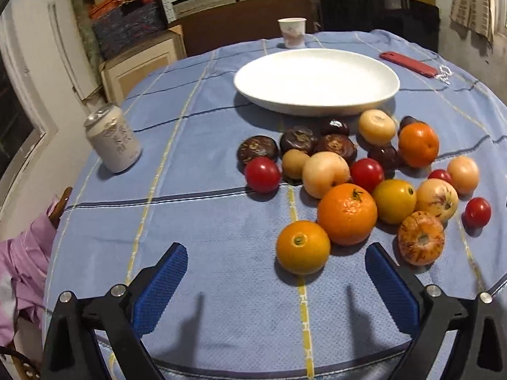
Between the small orange at (302, 247) and the drink can at (113, 143), which is at greater depth? the drink can
Is the width of the small orange at (302, 247) above 1.9 centimeters? yep
How far from the empty white plate at (316, 81) is the big orange at (346, 214)? 27.2 centimeters
what is distance of the empty white plate at (316, 81) to the camera 33.1 centimeters
How far is the big orange at (346, 214) from me, looking through this camera? 14.2 centimeters
